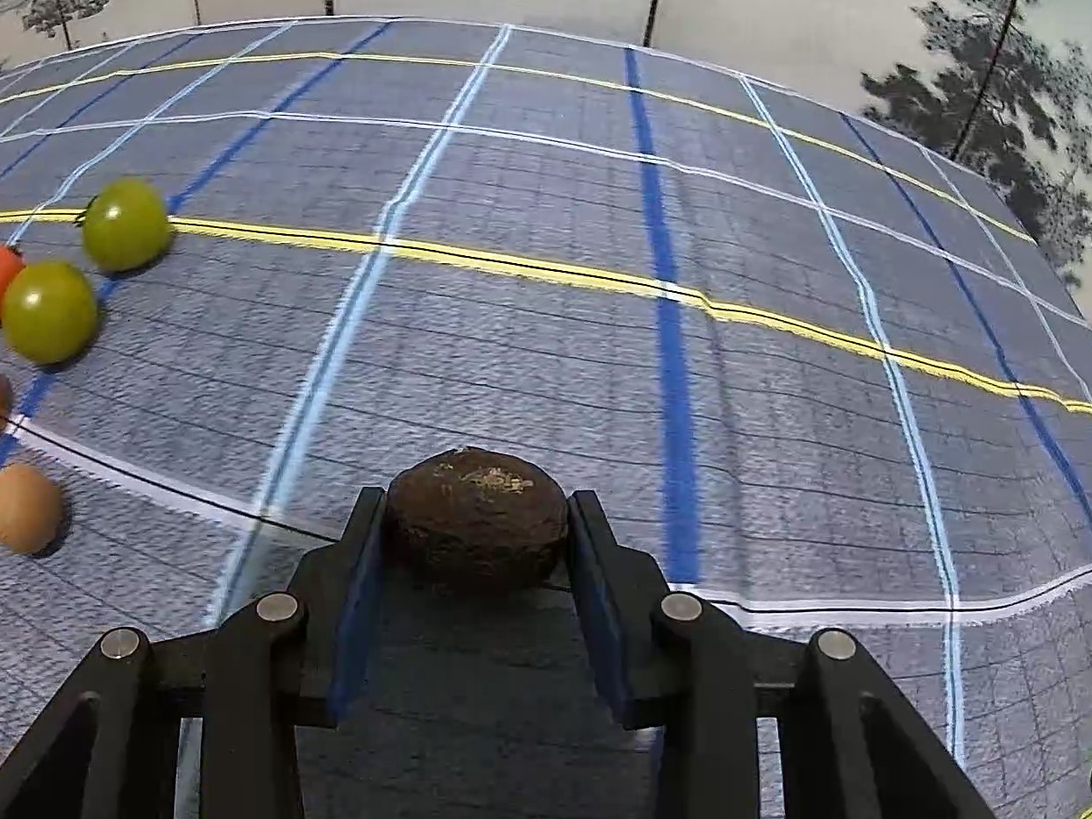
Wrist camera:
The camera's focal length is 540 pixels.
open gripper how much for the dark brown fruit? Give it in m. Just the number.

0.036

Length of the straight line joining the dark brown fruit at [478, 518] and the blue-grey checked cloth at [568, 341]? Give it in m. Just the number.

0.081

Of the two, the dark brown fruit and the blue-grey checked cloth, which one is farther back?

blue-grey checked cloth

